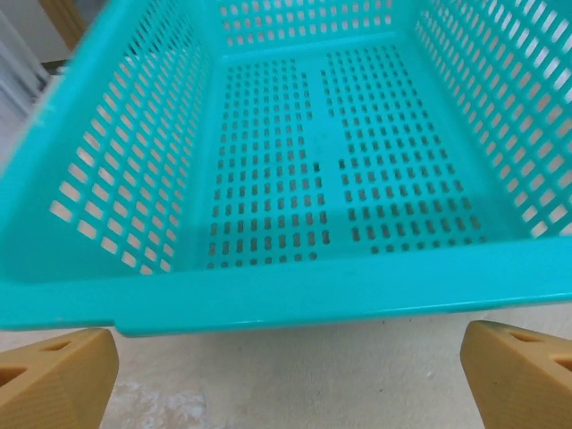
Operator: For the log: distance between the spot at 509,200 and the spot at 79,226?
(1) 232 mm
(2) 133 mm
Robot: (1)
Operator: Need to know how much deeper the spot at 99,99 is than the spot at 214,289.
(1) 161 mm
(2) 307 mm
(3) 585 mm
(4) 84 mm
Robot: (4)
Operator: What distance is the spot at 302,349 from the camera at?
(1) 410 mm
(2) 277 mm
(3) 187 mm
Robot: (3)
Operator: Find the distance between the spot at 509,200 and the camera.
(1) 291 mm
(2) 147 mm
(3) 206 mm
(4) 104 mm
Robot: (3)
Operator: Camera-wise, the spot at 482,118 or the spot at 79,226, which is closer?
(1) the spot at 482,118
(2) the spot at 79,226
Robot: (2)
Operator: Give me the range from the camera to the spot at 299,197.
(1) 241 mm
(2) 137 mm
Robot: (1)
